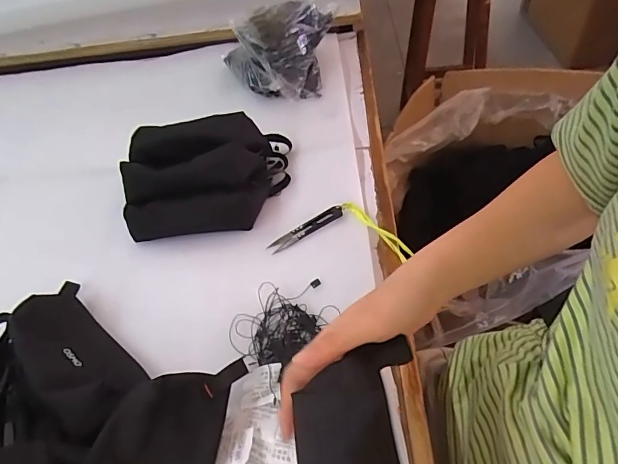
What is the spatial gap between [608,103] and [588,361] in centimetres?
17.6

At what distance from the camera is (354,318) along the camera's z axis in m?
0.305

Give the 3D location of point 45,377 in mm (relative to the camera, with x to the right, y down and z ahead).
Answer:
(-230, 127, 384)

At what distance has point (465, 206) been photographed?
1206 mm

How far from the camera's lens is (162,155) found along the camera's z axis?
0.566m

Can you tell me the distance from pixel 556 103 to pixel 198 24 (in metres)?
0.801

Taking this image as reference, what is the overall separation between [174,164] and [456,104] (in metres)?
0.646

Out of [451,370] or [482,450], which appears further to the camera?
[451,370]

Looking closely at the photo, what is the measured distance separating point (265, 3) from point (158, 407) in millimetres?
820

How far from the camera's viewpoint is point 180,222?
1.812 ft

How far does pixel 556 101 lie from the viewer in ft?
3.270

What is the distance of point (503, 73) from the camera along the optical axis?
992 mm

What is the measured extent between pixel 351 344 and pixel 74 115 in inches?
30.78

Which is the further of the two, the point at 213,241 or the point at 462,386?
the point at 213,241

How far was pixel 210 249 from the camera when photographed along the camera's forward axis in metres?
0.536

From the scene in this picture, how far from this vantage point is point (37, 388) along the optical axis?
37.5 cm

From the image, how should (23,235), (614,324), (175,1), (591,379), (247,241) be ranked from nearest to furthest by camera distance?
(614,324), (591,379), (247,241), (23,235), (175,1)

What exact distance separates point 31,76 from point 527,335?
3.086ft

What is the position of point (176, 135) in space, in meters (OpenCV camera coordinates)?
(-0.172, -0.125, 0.573)

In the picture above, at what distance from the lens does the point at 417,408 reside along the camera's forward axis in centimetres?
41.0

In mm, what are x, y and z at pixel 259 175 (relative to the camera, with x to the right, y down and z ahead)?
(-66, -74, 584)

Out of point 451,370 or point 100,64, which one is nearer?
point 451,370

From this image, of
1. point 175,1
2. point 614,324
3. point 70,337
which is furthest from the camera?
point 175,1
